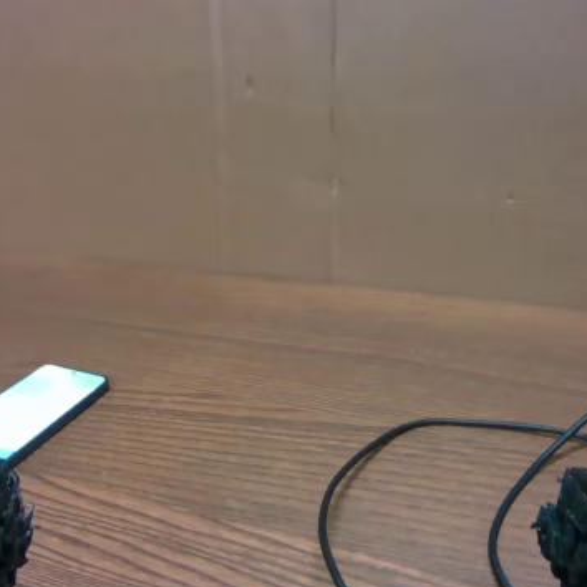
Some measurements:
(1) gap between jaw tips and the phone in inches? Roughly is fine.
Solution: 15 inches
